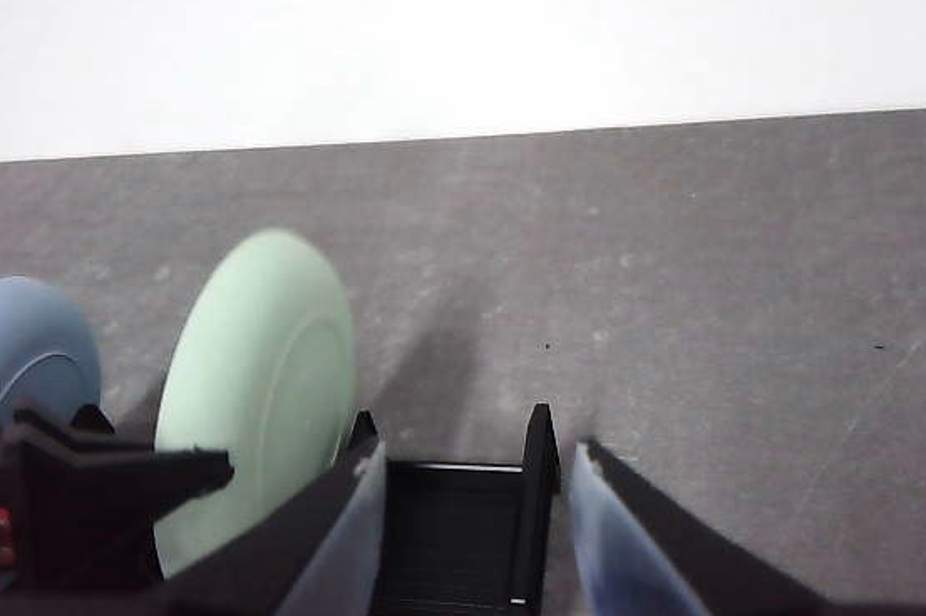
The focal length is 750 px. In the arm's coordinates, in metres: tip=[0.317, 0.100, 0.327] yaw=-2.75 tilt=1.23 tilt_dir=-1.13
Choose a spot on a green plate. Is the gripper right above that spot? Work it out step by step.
Green plate: at (260, 384)
Where the gripper would land: below the picture
Gap right in the picture ~ -0.115 m
Gap up in the picture ~ 0.149 m
Picture right, in the arm's axes = (cos(yaw), sin(yaw)) = (cos(-2.75), sin(-2.75)) = (-0.924, -0.382)
Picture up, in the arm's axes = (-sin(yaw), cos(yaw)) = (0.382, -0.924)
Move = gap right * picture right + gap up * picture up = -0.115 * (-0.924, -0.382) + 0.149 * (0.382, -0.924) = (0.163, -0.094) m
Goal = tip + move = (0.317, 0.100) + (0.163, -0.094) = (0.480, 0.006) m
Length of the move = sqrt(0.163**2 + (-0.094)**2) = 0.188 m
Lined up (within 0.02 m)? 0.188 >= 0.02, so no
